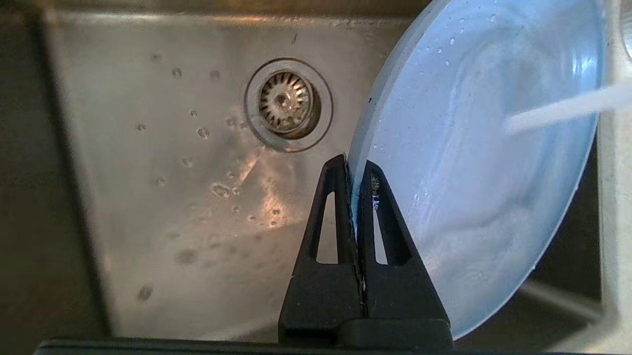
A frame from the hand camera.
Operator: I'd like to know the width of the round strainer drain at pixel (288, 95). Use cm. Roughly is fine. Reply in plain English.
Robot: Edge to edge, the round strainer drain at pixel (288, 95) spans 11cm.
